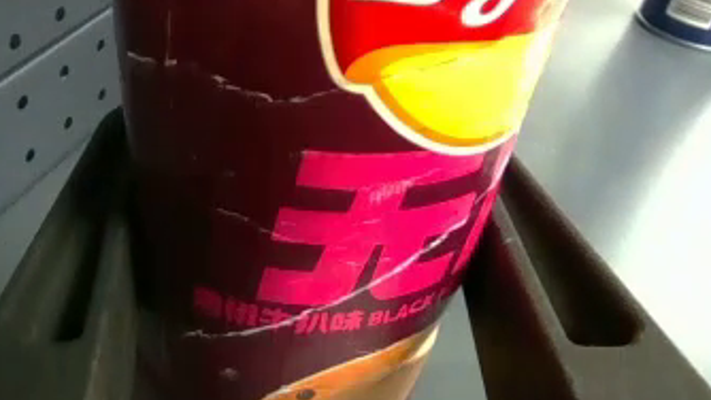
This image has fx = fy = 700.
1. What distance separates the can seen at column 267, row 88 from the camera, in cm? Roughly is fine. Reply in plain English.
The camera is separated from the can seen at column 267, row 88 by 7 centimeters.
2. What is the depth value of point column 290, row 64, in cm? Roughly is fine. Reply in plain English.
Point column 290, row 64 sits 7 centimeters from the camera.
3. Tell me how far into the scene point column 633, row 373 sits, measured from the camera. (Unit: cm) Roughly is fine. Reply in plain English.
Point column 633, row 373 appears at a camera distance of 8 centimeters.
4. closer to camera: point column 360, row 394 or point column 209, row 67? Reply in plain English.
Depth-wise, of point column 360, row 394 and point column 209, row 67, the nearer is point column 209, row 67.
5. Estimate the distance between the camera and point column 116, row 239. (Unit: cm) Roughly is fine. Reply in plain English.
Along the camera's viewing axis, point column 116, row 239 is 9 centimeters out.
